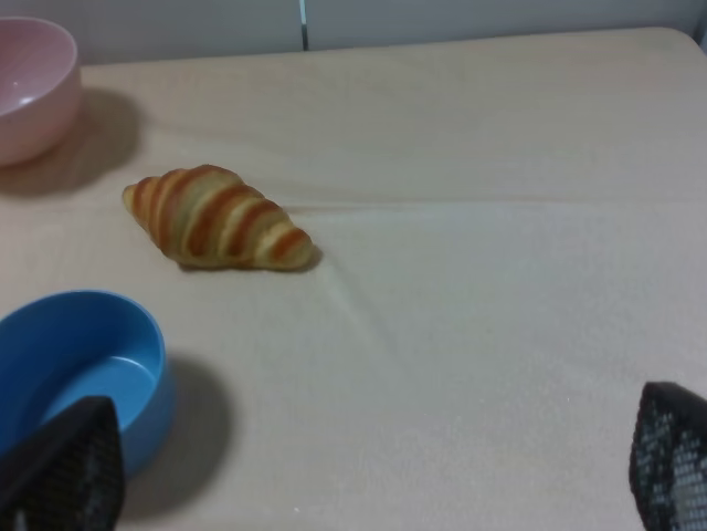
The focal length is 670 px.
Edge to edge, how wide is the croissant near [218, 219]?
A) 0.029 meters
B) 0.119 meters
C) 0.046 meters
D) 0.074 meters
D)
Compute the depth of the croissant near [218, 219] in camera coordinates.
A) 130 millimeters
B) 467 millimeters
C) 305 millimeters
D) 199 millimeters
B)
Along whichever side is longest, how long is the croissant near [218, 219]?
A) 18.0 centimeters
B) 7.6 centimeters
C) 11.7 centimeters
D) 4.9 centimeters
C)
